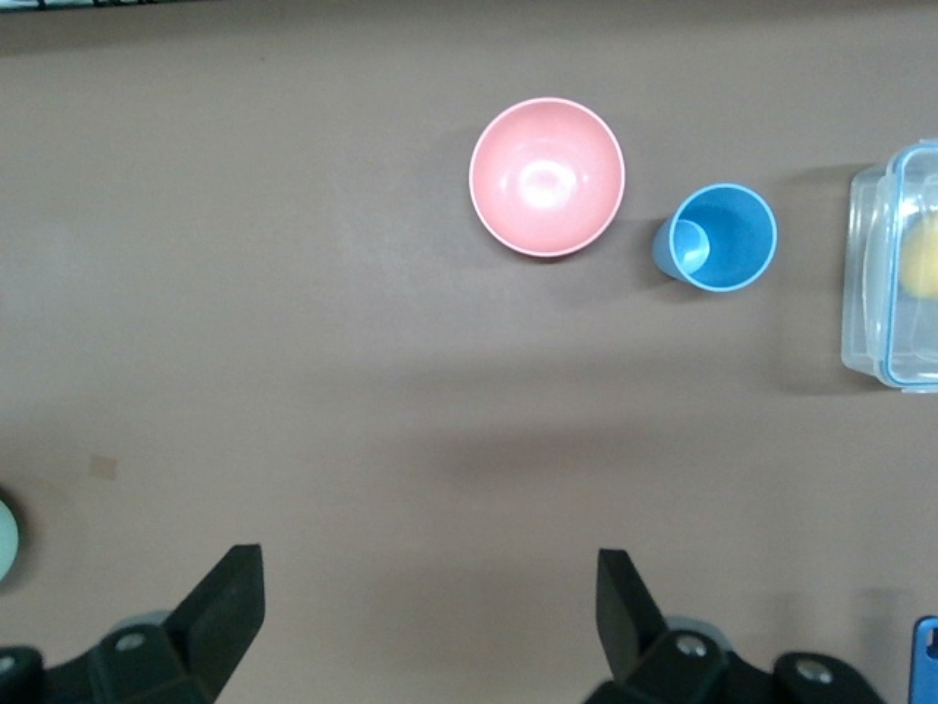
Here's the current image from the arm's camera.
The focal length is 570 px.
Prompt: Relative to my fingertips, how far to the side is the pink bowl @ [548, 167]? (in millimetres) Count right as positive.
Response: +86

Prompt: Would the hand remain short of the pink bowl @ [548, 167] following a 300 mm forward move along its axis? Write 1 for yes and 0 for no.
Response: 1

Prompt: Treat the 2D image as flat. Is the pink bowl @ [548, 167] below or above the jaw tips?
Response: above

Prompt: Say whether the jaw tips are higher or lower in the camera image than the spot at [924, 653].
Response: higher

